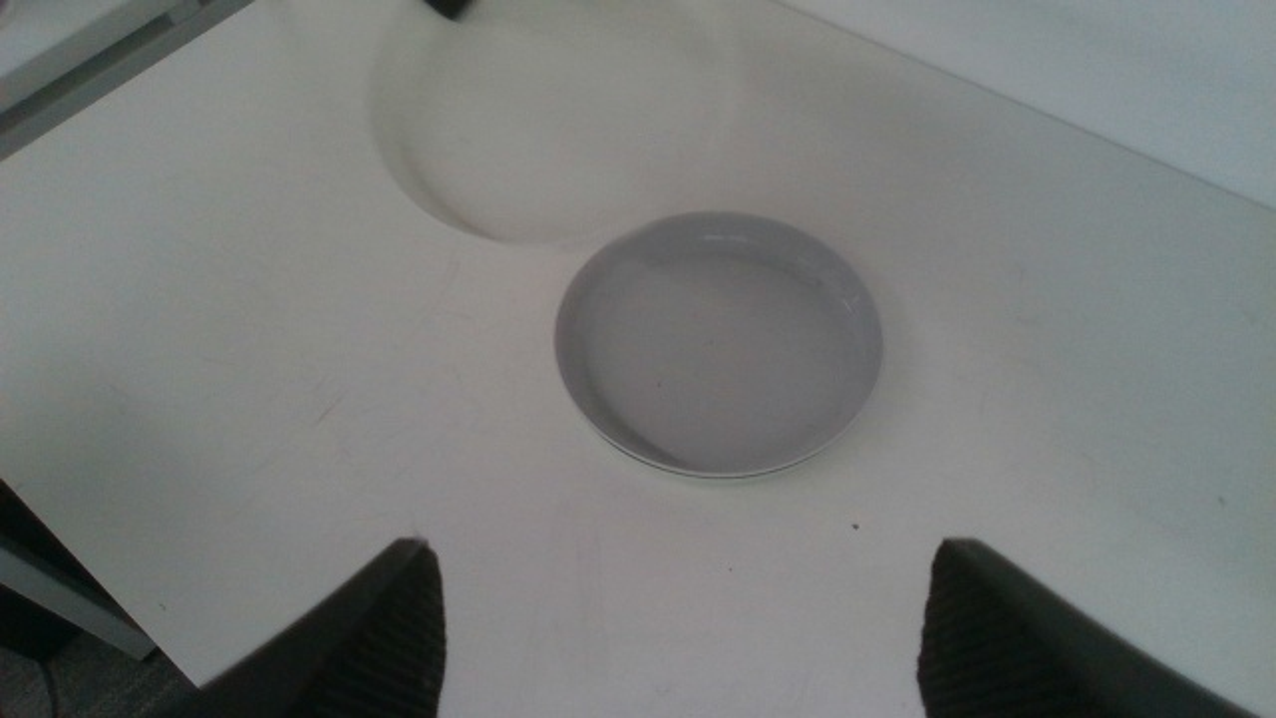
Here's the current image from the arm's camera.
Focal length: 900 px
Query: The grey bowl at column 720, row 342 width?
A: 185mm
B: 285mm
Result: A: 185mm
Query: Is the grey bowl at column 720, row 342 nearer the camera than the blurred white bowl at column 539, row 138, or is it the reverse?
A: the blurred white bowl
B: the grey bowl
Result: B: the grey bowl
